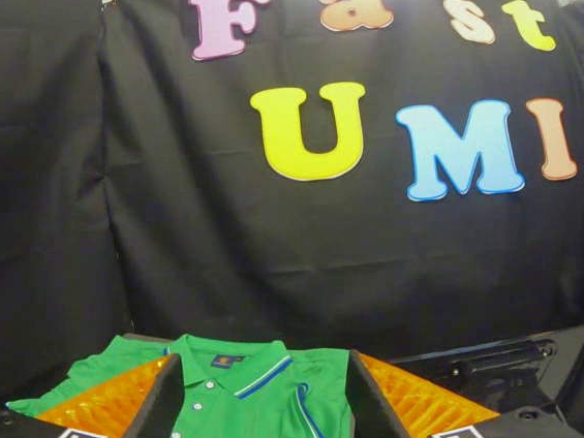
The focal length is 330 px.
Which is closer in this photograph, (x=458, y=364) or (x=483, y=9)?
(x=458, y=364)

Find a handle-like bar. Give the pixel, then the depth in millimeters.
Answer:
(494, 363), 338 millimeters

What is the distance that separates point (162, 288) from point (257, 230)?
0.34m

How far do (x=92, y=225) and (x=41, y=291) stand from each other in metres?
0.26

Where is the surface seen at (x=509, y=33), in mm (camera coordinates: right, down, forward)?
(758, -718, 760)

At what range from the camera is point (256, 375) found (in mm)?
338

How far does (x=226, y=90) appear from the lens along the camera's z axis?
84.8 centimetres

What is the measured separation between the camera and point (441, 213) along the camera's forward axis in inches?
33.95

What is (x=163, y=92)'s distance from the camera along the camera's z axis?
0.85m

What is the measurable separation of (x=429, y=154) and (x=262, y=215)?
0.50 m

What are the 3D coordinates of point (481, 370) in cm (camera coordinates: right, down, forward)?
(25.2, 22.6, 33.9)

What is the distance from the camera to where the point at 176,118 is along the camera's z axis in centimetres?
86.1

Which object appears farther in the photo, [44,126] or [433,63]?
[433,63]

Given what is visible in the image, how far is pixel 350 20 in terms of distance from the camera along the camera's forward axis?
0.82 m

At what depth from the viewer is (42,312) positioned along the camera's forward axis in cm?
64.4

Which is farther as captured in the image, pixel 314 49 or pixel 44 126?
pixel 314 49

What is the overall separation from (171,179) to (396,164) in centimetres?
61.6

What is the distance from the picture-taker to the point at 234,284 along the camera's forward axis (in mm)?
931
